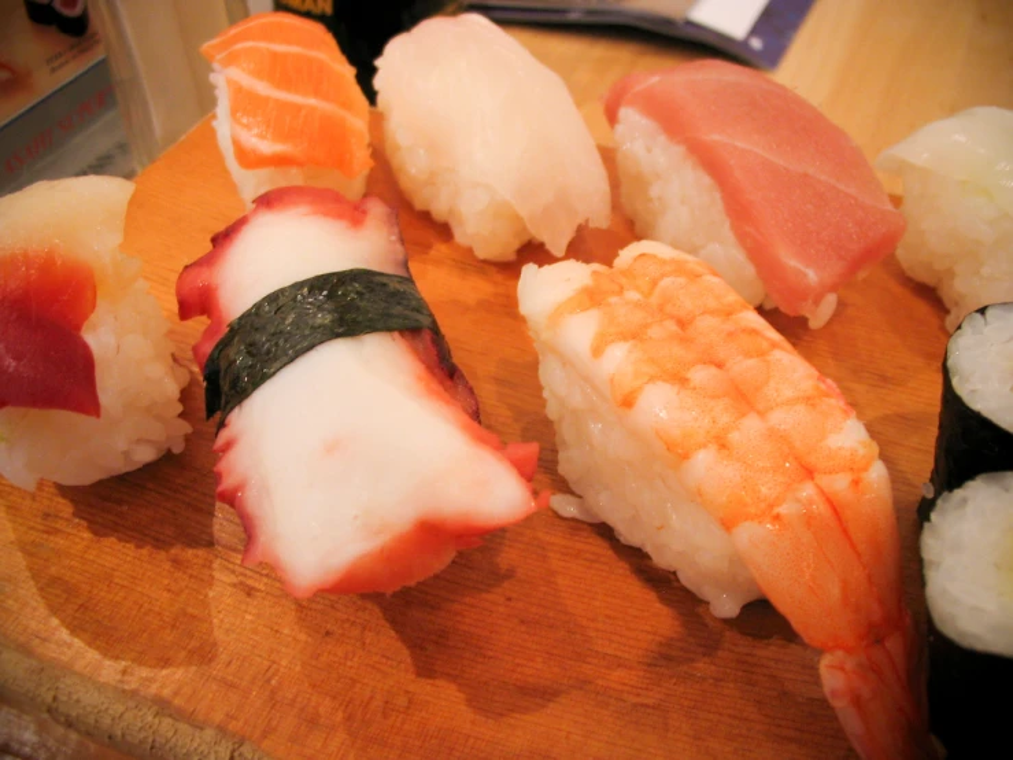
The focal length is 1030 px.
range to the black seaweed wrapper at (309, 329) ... 0.162 meters.
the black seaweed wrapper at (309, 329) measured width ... 0.011 meters.
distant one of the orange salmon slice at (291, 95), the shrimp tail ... The orange salmon slice.
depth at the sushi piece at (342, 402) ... 0.154 meters.
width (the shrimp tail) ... 0.017 meters.
